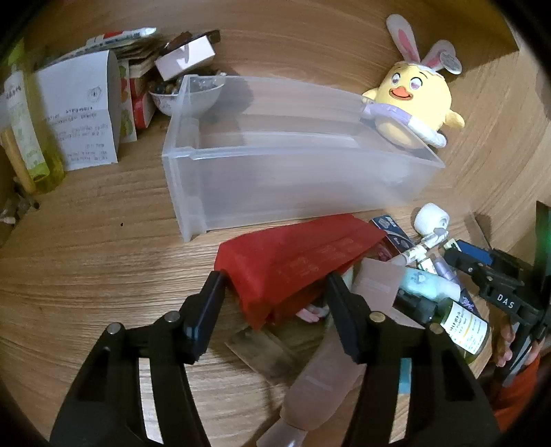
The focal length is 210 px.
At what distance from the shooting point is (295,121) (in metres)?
0.261

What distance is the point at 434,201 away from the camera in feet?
0.829

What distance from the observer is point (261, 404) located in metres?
0.089

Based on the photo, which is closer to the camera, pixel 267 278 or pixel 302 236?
pixel 267 278

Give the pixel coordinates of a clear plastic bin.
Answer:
(293, 165)

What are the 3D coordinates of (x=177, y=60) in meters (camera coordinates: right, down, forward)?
(-0.119, -0.197, 0.179)

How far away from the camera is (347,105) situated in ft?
0.843

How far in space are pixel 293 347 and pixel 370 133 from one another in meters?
0.292

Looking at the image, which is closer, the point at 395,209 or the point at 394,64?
the point at 395,209

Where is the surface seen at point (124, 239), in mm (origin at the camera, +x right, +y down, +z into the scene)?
(-118, 14, 135)

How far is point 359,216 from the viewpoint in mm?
196

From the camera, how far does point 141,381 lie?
80 mm

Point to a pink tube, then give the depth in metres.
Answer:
(320, 389), 0.083 metres

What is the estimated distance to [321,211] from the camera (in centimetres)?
18.0

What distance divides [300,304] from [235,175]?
3.04 inches

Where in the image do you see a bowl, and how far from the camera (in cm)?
(166, 102), 20.4 cm

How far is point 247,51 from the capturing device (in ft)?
0.823

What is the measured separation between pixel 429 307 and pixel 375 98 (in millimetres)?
386

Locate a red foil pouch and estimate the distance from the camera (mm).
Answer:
(296, 261), 114 mm

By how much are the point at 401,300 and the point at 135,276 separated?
0.197m
